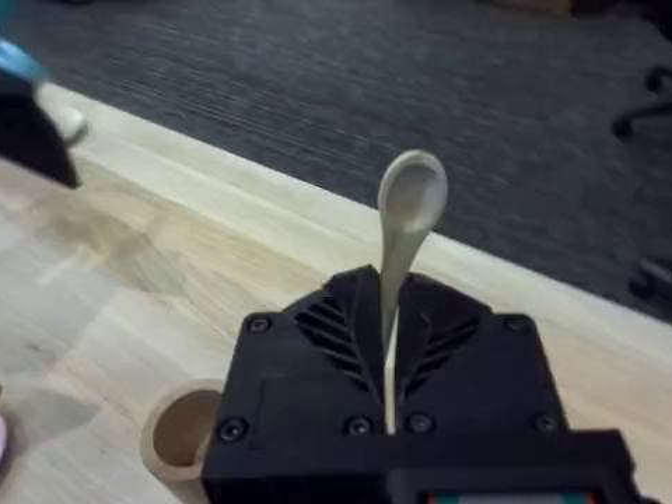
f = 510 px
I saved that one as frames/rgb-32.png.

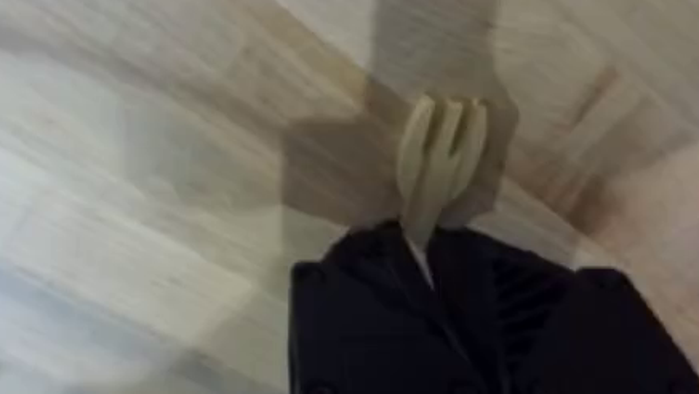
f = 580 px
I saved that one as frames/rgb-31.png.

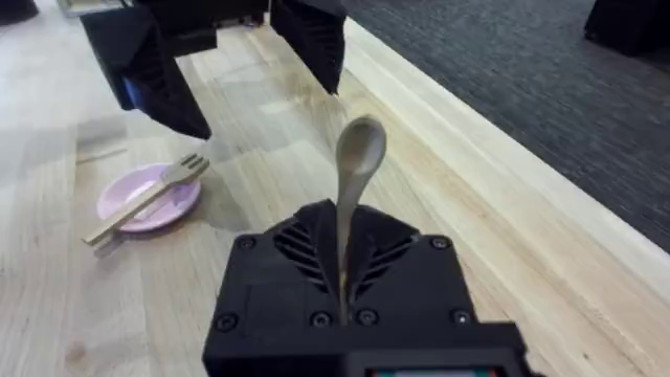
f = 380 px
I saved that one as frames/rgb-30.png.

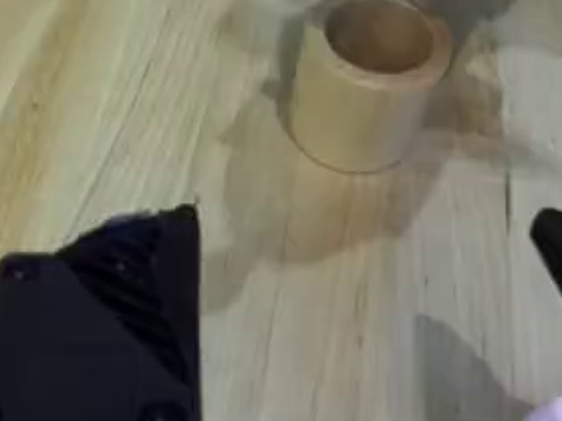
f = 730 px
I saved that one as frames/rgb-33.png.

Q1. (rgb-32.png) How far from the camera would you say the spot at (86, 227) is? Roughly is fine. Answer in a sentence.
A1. The z-distance from the camera to the spot at (86, 227) is 0.5 metres.

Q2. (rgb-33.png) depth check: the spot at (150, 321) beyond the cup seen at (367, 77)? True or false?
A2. False.

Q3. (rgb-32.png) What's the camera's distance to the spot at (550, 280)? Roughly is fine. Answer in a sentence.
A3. Along the camera's viewing axis, the spot at (550, 280) is 0.4 metres out.

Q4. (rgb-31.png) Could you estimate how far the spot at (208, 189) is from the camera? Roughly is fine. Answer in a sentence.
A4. The spot at (208, 189) sits 0.2 metres from the camera.

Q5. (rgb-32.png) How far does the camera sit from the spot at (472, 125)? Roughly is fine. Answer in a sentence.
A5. The depth of the spot at (472, 125) is 2.0 metres.

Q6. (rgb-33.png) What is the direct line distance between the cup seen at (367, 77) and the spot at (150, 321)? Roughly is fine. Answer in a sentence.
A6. The 3D distance between the cup seen at (367, 77) and the spot at (150, 321) comes to 0.2 metres.

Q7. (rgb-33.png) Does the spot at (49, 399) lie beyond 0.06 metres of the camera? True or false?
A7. True.

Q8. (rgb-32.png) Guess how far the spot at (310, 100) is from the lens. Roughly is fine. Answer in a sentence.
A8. Measured from the camera, the spot at (310, 100) is 2.4 metres away.

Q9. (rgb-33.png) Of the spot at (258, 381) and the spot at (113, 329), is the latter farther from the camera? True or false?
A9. False.

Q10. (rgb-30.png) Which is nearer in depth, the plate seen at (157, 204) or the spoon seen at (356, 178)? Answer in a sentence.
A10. Between the plate seen at (157, 204) and the spoon seen at (356, 178), the lens is nearest to the spoon.

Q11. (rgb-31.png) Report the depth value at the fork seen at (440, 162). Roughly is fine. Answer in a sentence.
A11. The fork seen at (440, 162) appears at a camera distance of 0.2 metres.

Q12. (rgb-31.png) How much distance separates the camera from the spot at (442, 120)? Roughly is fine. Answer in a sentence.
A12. The depth of the spot at (442, 120) is 0.2 metres.

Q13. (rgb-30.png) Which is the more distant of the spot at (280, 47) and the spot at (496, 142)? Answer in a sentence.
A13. Looking at the spot at (280, 47) and the spot at (496, 142), the one further back is the spot at (280, 47).

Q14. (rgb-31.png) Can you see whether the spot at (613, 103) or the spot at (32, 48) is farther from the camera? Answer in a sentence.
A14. Checking the spot at (613, 103) against the spot at (32, 48), the farther from the camera turns out to be the spot at (613, 103).

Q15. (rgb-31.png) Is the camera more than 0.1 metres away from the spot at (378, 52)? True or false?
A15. True.

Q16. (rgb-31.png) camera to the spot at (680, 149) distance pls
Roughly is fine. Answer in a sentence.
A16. The spot at (680, 149) lies at roughly 0.2 metres from the camera.

